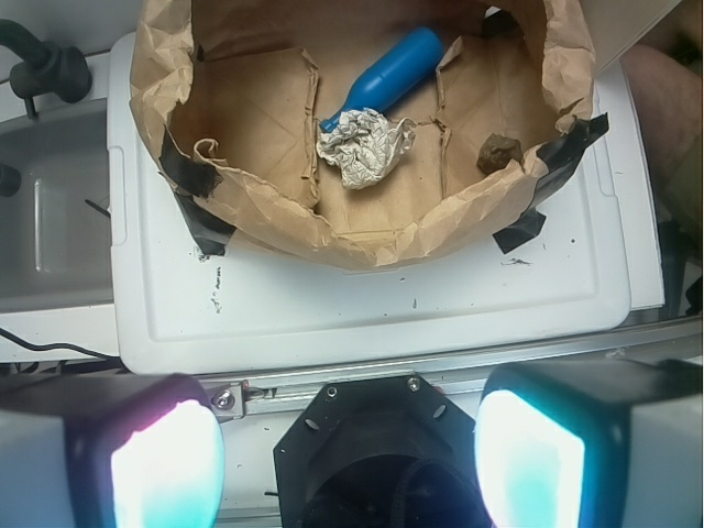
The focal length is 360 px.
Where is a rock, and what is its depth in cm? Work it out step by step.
Position in the image: (499, 153)
Edges: (477, 159), (520, 144)
Span in the image = √((520 - 477)² + (159 - 144)²) = 46 px
Actual span ≈ 3.2 cm
Depth = focal length · actual span / span in the image = 360 · 3.2 / 46 = 25.0 cm
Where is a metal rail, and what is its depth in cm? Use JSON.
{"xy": [463, 367], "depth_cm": 28.1}
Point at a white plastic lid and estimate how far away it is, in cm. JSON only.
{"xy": [363, 297], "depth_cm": 28.6}
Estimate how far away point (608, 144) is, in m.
0.288
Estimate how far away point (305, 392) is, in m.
0.284
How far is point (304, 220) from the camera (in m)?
0.162
